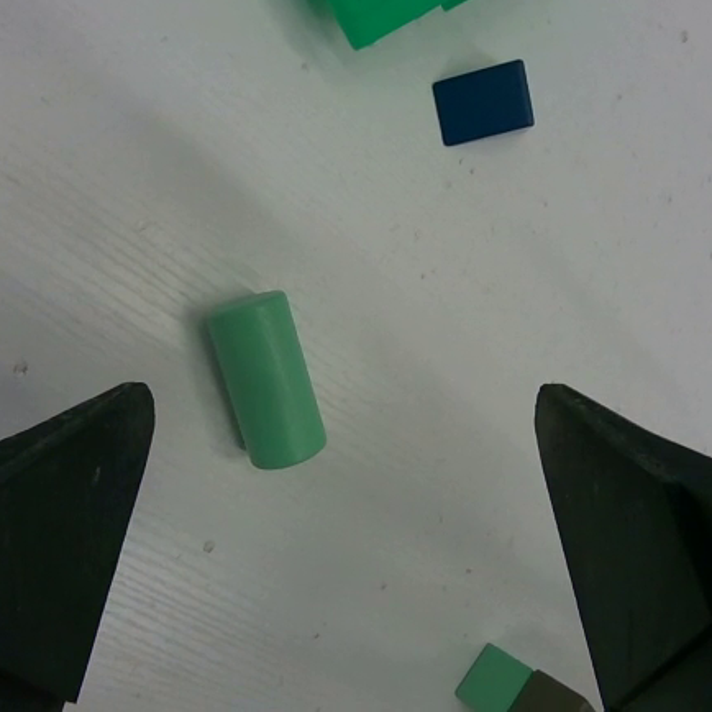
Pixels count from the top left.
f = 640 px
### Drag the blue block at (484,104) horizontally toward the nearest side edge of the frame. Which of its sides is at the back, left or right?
left

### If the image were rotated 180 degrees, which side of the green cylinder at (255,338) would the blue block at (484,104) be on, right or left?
left

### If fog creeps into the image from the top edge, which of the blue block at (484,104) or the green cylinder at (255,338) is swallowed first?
the blue block

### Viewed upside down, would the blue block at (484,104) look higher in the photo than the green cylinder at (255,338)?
no

